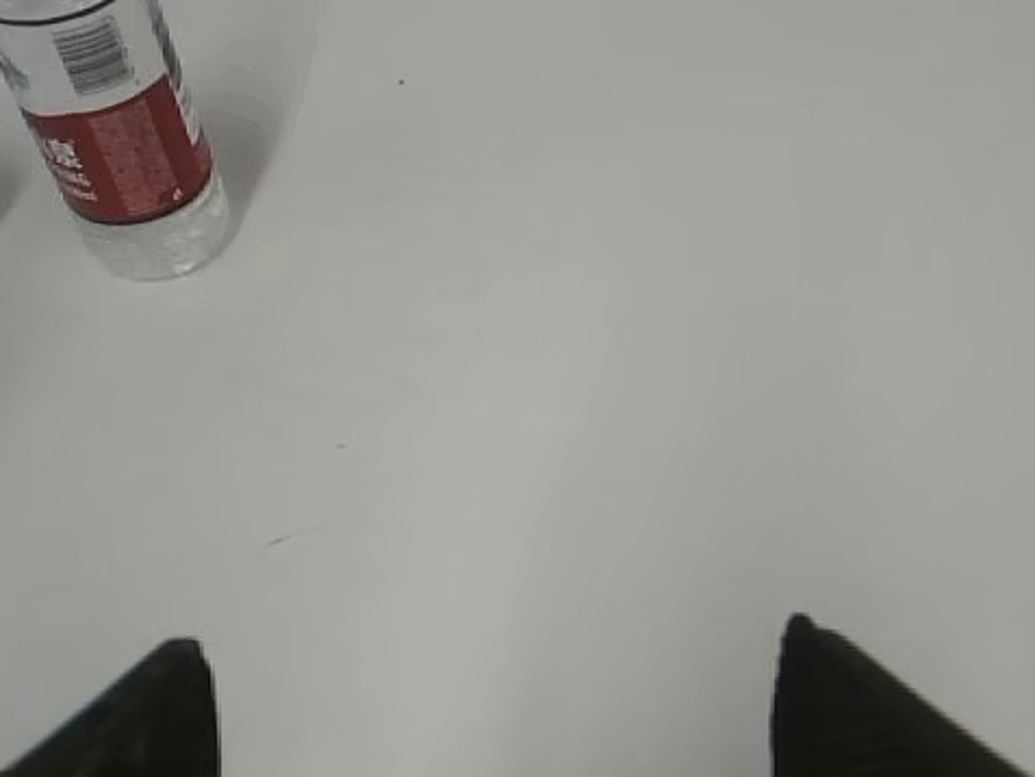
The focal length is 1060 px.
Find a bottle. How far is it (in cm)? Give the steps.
Pixel: (111, 131)
Edges: (39, 154), (188, 88)
Size in pixels = sqrt((188 - 39)**2 + (154 - 88)**2) = 163 px
True size ~ 6.1 cm
Depth = focal length * true size / size in pixels = 1060 * 6.1 / 163 = 39.7 cm
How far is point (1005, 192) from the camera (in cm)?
46.9
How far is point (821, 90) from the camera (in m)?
0.515
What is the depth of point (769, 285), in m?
0.445
